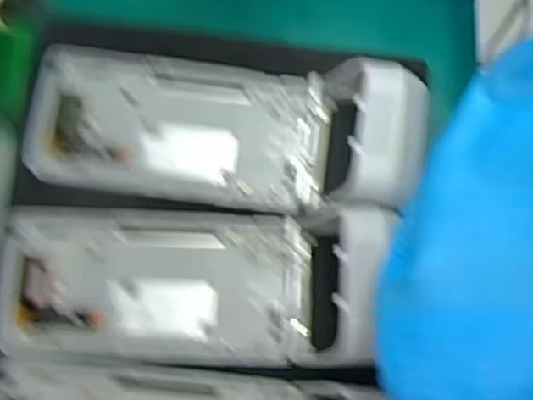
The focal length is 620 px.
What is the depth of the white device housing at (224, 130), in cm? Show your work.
Endpoints: (25, 125), (426, 143)
True span ≈ 22.9 cm
Apparent span = √((426 - 25)² + (143 - 125)²) = 401 px
Depth = focal length · true span / apparent span = 620 · 22.9 / 401 = 35.4 cm
